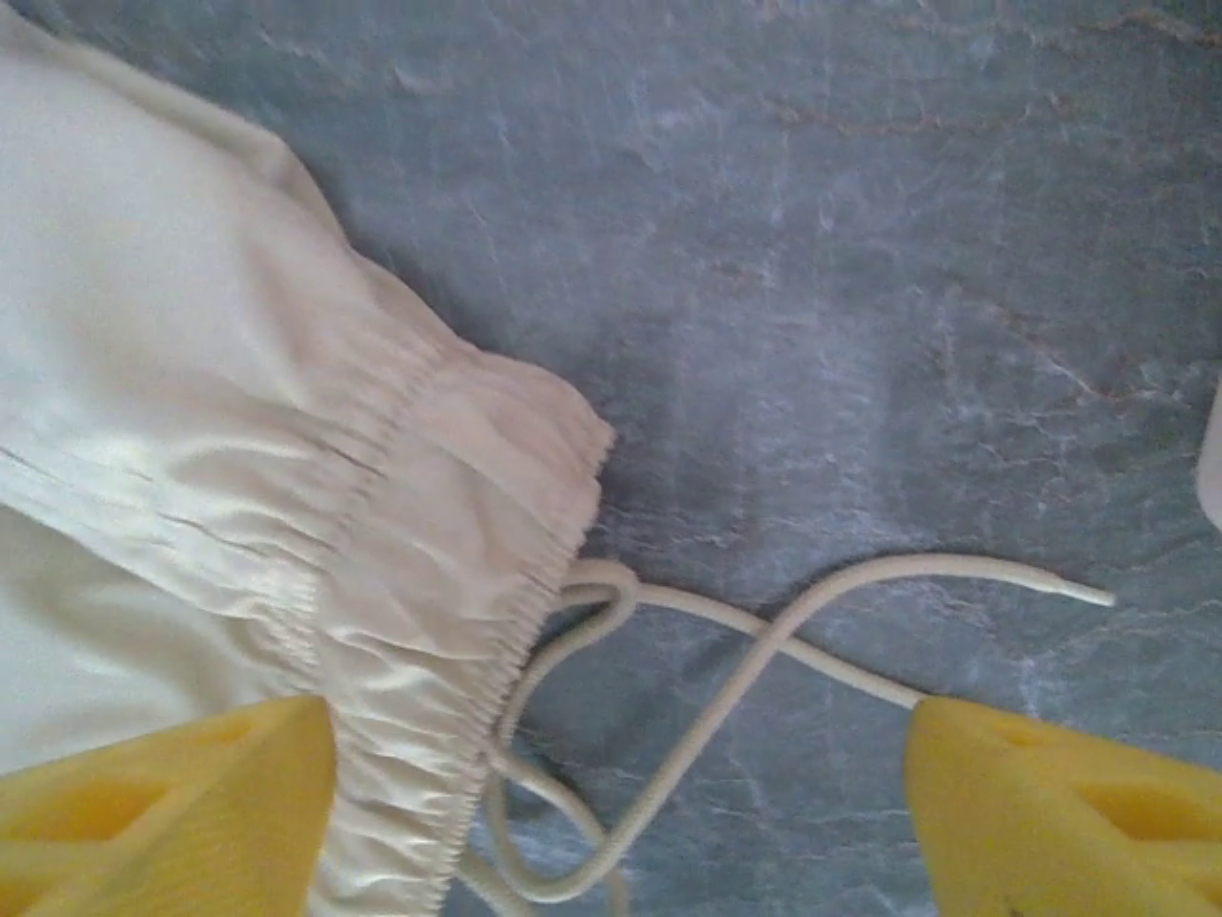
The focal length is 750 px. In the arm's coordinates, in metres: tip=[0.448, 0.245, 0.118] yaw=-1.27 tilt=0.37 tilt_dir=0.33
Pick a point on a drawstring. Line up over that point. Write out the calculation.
Drawstring: at (596, 581)
Going straight down, the gripper lands at: (624, 558)
Gap right in the picture ≈ -0.007 m
Gap up in the picture ≈ -0.006 m
Picture right, in the arm's axes = (cos(yaw), sin(yaw)) = (cos(-1.27), sin(-1.27)) = (0.296, -0.955)
Picture up, in the arm's axes = (-sin(yaw), cos(yaw)) = (0.955, 0.296)
Move = gap right * picture right + gap up * picture up = -0.007 * (0.296, -0.955) + (-0.006) * (0.955, 0.296) = (-0.008, 0.005) m
New position = tip + move = (0.448, 0.245) + (-0.008, 0.005) = (0.440, 0.250) m
Length of the move = sqrt((-0.008)^2 + 0.005^2) = 0.009 m
Lined up already (within 0.02 m)? 0.009 < 0.02, so yes
